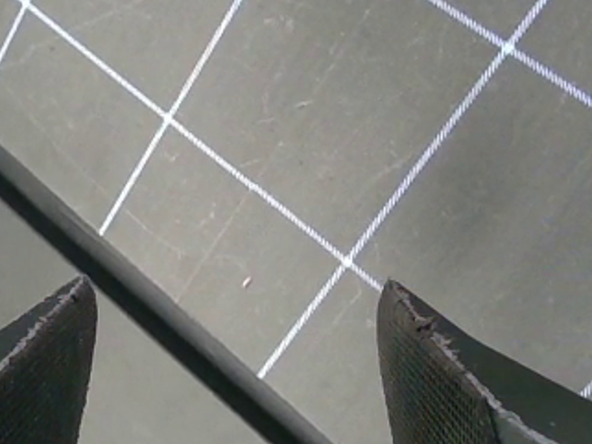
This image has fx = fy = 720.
Q1. How far away from the viewer does the spot at [78, 327] sit, in centimetres? Tell me briefly.
A1. 12.7 centimeters from the camera.

Q2. distance camera the spot at [342, 39]
(Unit: centimetres) Tell me briefly.
A2. 30.4 centimeters from the camera.

Q3. What's the range from the camera to the spot at [244, 288], in centimetres? Tell me briefly.
A3. Looks like 33.4 centimeters.

